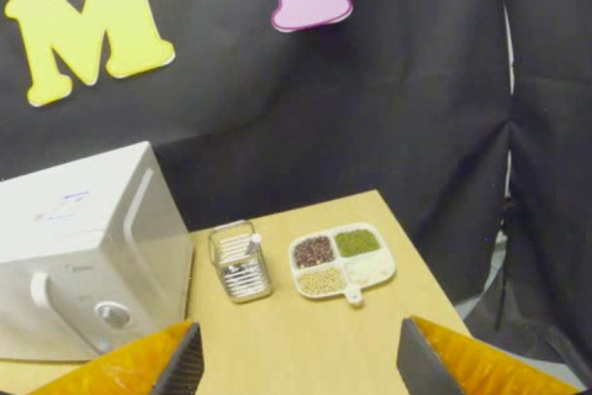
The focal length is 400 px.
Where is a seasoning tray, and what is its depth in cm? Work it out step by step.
Pixel: (343, 261)
Edge pixels: (294, 280), (392, 254)
Size in pixels = sqrt((392 - 294)^2 + (280 - 254)^2) = 101 px
Actual size ≈ 16.0 cm
Distance = focal length * actual size / size in pixels = 400 * 16.0 / 101 = 63.4 cm
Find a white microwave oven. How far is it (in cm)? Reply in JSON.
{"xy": [58, 254], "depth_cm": 36.9}
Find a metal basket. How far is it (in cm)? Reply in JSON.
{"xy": [233, 240], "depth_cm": 63.4}
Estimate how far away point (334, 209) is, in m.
0.773
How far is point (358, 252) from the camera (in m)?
0.622
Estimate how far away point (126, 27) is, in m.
0.742
